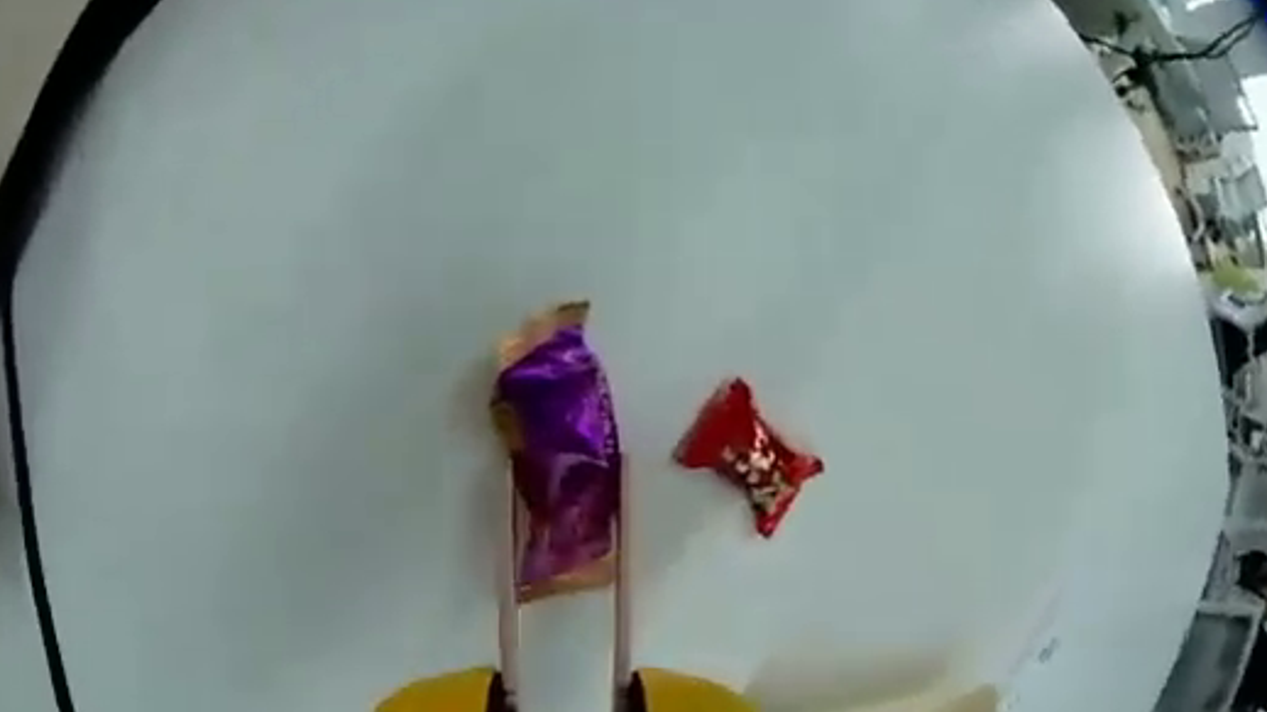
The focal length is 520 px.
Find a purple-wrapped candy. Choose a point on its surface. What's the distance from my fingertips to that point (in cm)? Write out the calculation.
Where the fingertips would meet: at (612, 640), depth ≈ 12.8 cm
Purple-wrapped candy: at (551, 407), depth ≈ 12.2 cm
Forward = object depth - fingertip depth = 12.2 - 12.8 = -0.6 cm
Right of the fingertips ≈ -1.5 cm
Down from the fingertips ≈ -6.1 cm
Straight-line distance = √(forward² + right² + down²) = √((-0.6)² + (-1.5)² + (-6.1)²) = 6.3 cm
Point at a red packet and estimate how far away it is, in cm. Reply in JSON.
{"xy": [732, 439], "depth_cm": 14.6}
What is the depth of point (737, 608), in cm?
16.1
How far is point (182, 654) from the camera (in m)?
0.143
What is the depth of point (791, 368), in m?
0.156
